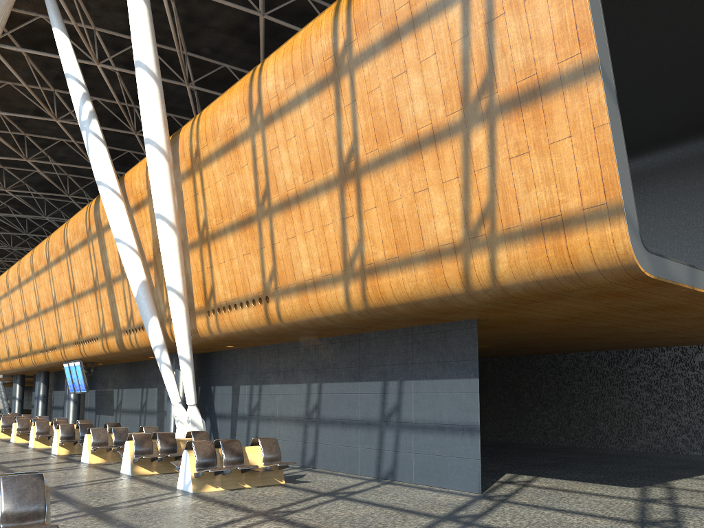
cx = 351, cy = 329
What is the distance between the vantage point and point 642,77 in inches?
516

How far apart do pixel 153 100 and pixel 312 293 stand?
20.7ft

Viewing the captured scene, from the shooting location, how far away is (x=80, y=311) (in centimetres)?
2229

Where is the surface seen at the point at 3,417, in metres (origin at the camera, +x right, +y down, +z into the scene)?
(-14.16, 3.57, 24.65)

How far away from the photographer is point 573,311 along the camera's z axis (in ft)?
32.2

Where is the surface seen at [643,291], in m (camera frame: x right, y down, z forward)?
(3.82, -0.51, 7.95)

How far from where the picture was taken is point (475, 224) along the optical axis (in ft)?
27.3

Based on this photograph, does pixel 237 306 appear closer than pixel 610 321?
No

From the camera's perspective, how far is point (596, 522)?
318 inches

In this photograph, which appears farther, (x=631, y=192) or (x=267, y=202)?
(x=267, y=202)

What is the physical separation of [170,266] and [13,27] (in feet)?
59.1

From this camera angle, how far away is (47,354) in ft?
88.4

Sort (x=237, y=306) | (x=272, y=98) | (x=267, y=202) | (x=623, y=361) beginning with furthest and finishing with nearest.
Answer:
1. (x=623, y=361)
2. (x=237, y=306)
3. (x=267, y=202)
4. (x=272, y=98)

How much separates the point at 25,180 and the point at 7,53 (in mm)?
19522

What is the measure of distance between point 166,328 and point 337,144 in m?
8.78

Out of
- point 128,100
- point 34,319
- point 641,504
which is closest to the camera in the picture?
point 641,504

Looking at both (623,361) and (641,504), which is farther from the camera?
(623,361)

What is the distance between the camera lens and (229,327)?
14.1 m

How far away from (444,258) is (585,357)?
1343 centimetres

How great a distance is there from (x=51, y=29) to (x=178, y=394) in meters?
19.0

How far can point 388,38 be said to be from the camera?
892cm

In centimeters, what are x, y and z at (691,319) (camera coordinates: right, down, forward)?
(603, -19, 1074)

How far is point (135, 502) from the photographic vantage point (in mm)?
9519
